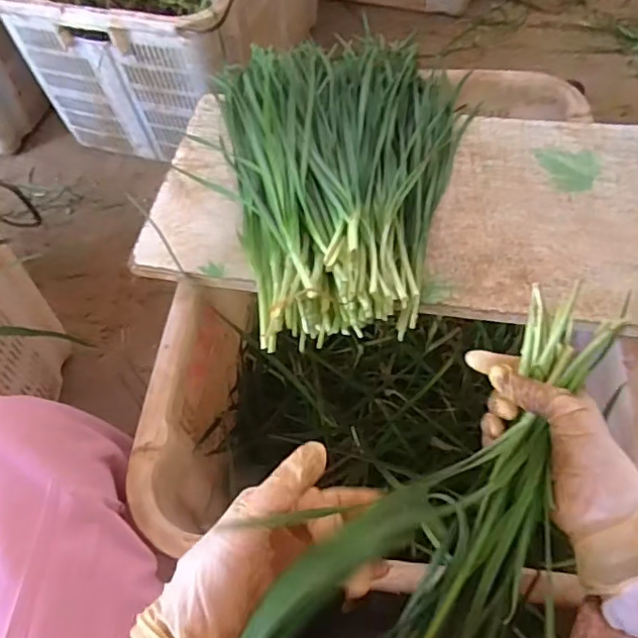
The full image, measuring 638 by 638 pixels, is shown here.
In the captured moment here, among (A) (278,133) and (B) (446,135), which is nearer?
(A) (278,133)

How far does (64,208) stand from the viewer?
127.0 cm

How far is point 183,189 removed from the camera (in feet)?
2.350

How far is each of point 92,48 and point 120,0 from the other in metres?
0.105

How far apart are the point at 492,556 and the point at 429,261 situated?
1.051 feet

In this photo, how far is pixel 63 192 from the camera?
1.299 metres

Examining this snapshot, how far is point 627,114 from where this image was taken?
1.344 meters

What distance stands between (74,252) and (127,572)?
0.896 m

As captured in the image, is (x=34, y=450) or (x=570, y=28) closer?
(x=34, y=450)

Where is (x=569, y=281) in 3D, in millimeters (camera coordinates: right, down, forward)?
(264, -40, 615)

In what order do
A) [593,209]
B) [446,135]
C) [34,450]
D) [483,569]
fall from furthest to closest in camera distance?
[446,135] → [593,209] → [34,450] → [483,569]

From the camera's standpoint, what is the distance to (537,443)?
42.7 centimetres

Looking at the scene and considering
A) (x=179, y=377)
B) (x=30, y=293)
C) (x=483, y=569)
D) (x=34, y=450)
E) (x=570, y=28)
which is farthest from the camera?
(x=570, y=28)

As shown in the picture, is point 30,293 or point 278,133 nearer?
point 278,133

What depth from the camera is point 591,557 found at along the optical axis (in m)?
0.390

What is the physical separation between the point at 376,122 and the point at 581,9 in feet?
4.444

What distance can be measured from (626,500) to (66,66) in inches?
47.33

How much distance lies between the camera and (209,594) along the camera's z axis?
0.324 m

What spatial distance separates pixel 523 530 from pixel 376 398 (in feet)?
1.215

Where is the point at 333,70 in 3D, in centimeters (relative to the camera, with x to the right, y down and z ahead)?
(2.0, -33.8, 79.4)

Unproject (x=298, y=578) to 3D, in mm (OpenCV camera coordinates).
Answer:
(-12, 152, 341)

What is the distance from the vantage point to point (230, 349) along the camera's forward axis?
0.788 meters

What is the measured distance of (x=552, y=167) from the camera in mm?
710
